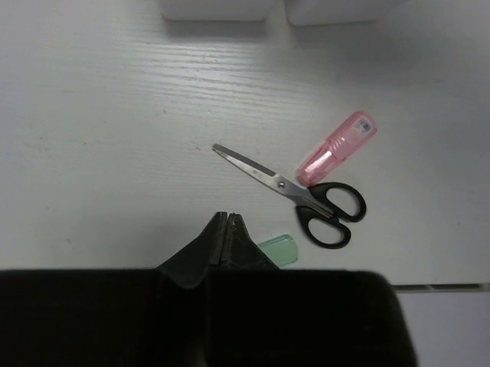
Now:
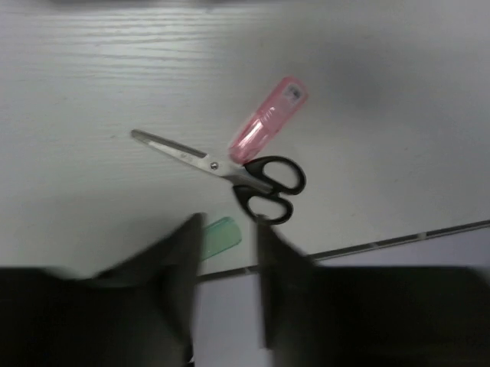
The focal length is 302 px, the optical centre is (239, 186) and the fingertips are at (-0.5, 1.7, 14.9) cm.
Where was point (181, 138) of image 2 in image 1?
[254, 156]
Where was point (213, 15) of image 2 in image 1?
[299, 52]
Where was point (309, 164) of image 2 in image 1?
[373, 194]
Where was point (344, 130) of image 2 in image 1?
[409, 165]
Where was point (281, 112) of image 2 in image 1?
[350, 142]
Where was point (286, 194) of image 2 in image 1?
[346, 220]
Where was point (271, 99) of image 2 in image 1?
[341, 130]
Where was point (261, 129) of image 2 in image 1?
[329, 156]
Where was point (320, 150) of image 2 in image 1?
[383, 182]
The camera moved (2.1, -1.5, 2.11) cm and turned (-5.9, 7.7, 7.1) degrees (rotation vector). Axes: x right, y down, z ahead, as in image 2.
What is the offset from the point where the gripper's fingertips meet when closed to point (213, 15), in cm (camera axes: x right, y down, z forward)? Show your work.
Same point in image 1: (299, 52)
Lens distortion: small, but the shift is too small to rely on once the turn is undone
Estimated depth: about 23.4 cm
Right of the camera: about -2.0 cm
Down from the camera: about -13.4 cm
From the fingertips = (right, down, depth) - fingertips = (-2.0, -13.4, 23.4) - (-0.5, 1.7, 14.9) = (-1.5, -15.1, 8.5) cm
Between the fingers? no
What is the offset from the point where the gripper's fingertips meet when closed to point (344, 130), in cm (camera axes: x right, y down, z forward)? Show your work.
Same point in image 1: (409, 165)
Lens distortion: small, but the shift is too small to rely on once the turn is undone
Estimated depth: about 28.9 cm
Right of the camera = (x - centre x) * depth / focal length = (344 - 239) * 28.9 / 302 = 10.0 cm
Down from the camera = (y - centre y) * depth / focal length = (130 - 186) * 28.9 / 302 = -5.4 cm
From the fingertips = (right, down, depth) - fingertips = (10.0, -5.4, 28.9) - (-0.5, 1.7, 14.9) = (10.5, -7.1, 14.0) cm
Between the fingers? no
